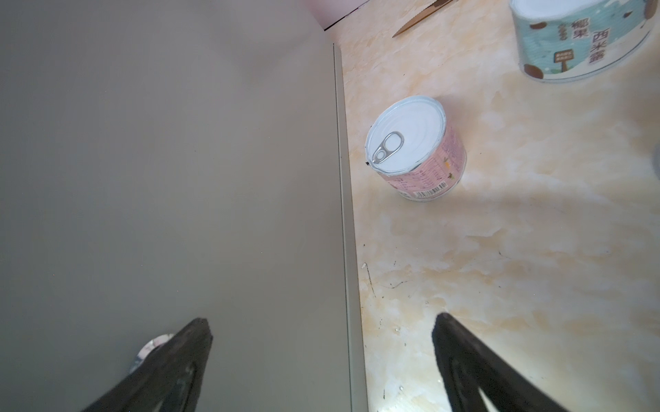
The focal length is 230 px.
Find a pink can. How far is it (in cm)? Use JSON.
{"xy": [413, 146], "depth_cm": 19.6}
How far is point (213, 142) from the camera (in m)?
0.17
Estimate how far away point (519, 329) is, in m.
0.16
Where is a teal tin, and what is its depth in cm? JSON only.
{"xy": [576, 36], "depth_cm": 16.2}
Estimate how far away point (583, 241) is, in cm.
15.1
